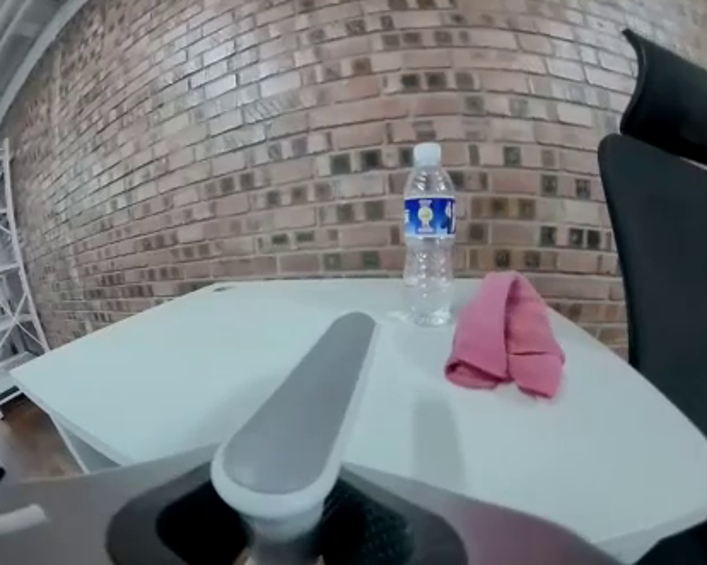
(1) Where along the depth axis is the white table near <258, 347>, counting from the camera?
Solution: Roughly 278 millimetres.
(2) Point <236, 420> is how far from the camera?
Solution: About 156 millimetres from the camera.
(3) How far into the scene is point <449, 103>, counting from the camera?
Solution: The camera is 542 millimetres from point <449, 103>.
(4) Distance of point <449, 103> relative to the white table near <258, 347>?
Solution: Around 647 millimetres.
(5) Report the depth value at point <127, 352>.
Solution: Maybe 249 millimetres.
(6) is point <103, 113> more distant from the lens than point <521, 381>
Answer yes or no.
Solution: Yes.
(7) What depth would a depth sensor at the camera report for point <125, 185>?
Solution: 686 millimetres.
